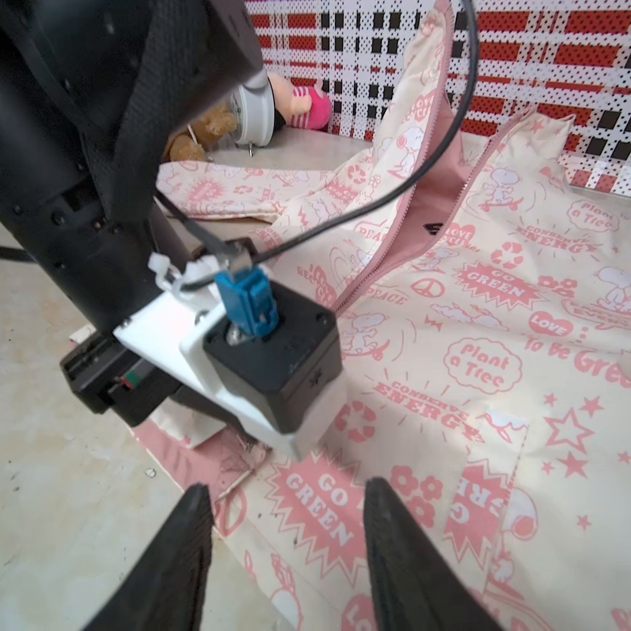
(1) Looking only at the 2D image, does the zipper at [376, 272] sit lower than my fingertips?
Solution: no
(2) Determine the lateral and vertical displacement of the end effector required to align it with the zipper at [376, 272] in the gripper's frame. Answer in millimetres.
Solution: 92 millimetres to the right and 40 millimetres down
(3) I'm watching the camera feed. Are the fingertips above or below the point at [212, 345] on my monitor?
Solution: below
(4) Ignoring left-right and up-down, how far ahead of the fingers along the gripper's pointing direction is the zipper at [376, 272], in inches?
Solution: 10.8 inches
